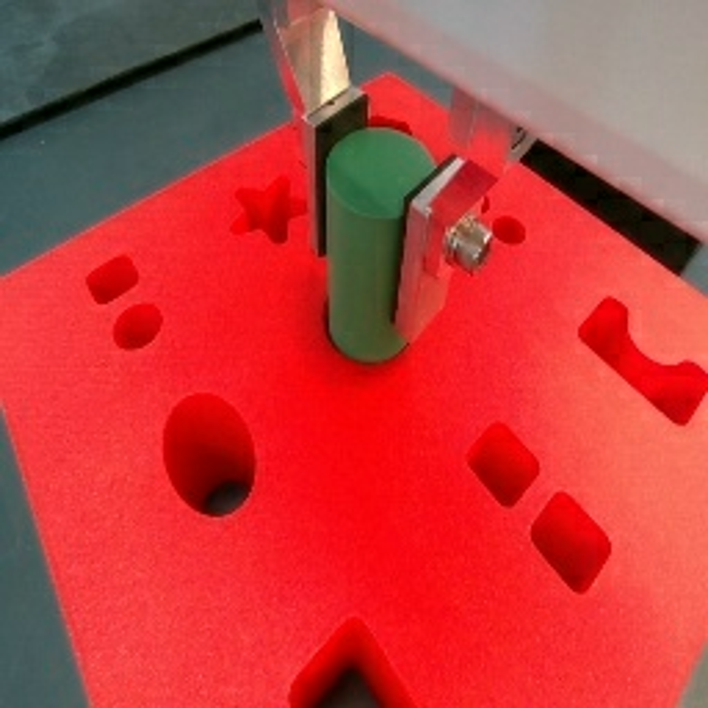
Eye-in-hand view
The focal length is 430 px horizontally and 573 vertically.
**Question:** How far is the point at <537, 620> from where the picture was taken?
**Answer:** 0.114 metres

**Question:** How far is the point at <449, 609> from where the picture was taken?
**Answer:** 0.116 metres

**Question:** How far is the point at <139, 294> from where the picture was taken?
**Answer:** 0.170 metres

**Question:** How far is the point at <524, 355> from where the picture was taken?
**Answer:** 0.157 metres

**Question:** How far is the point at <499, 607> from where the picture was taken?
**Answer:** 0.116 metres

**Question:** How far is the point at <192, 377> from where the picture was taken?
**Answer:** 0.151 metres

